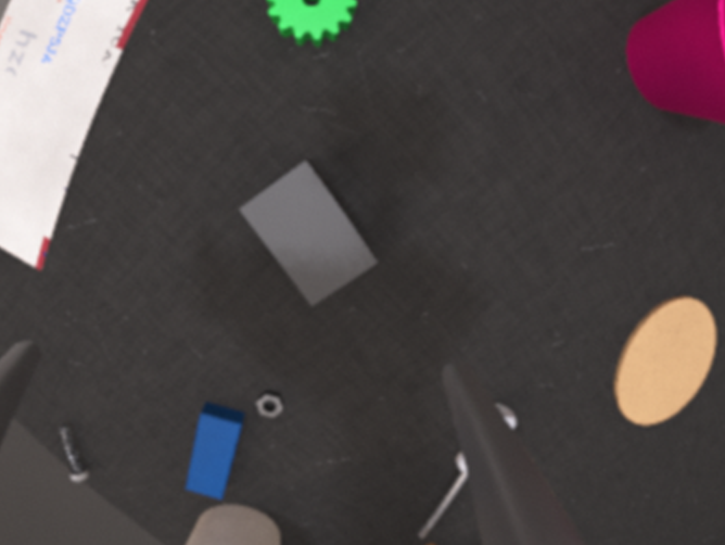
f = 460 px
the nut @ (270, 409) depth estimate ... 241 millimetres
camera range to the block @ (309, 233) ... 186 millimetres
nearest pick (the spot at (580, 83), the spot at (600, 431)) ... The spot at (580, 83)
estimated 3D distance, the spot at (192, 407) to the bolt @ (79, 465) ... 100 millimetres
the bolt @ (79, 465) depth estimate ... 239 millimetres
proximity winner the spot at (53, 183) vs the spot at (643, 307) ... The spot at (53, 183)
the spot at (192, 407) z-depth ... 241 millimetres
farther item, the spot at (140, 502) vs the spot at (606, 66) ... The spot at (140, 502)
